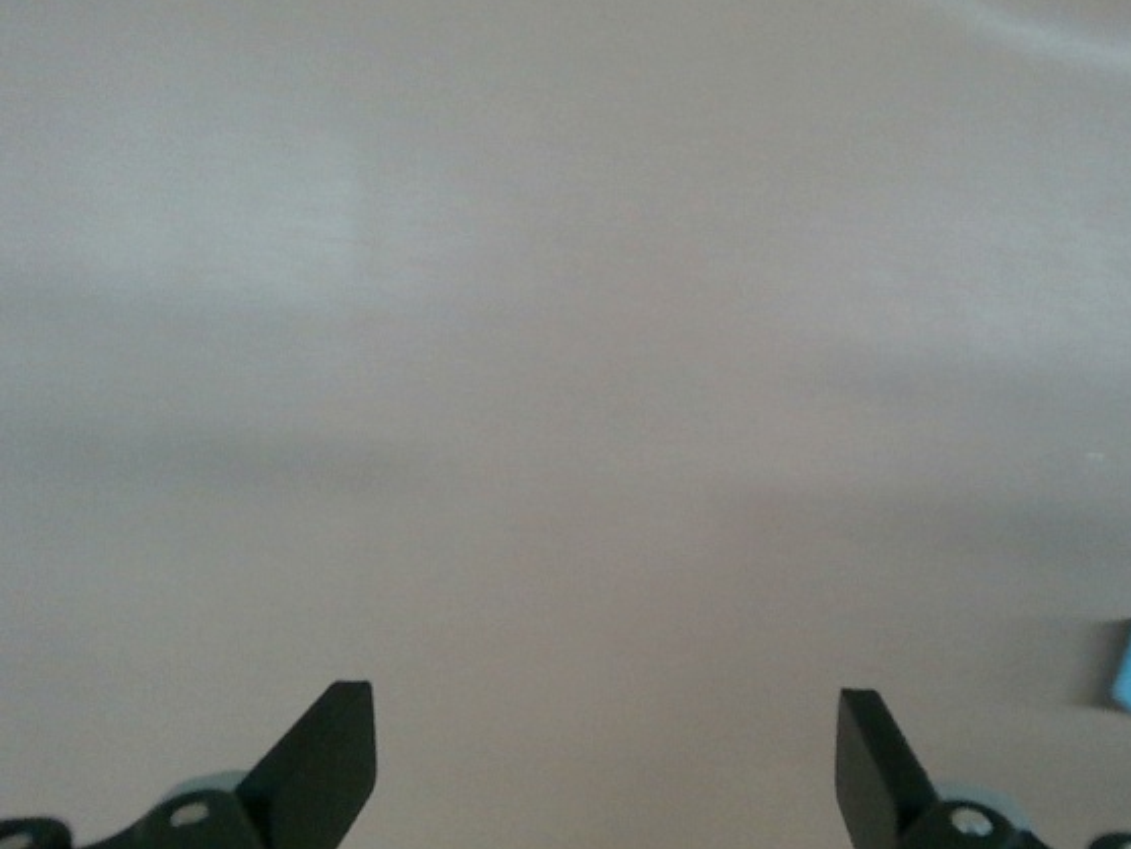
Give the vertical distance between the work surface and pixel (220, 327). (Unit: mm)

roughly 0 mm

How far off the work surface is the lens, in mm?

roughly 497 mm

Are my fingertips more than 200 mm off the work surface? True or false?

true

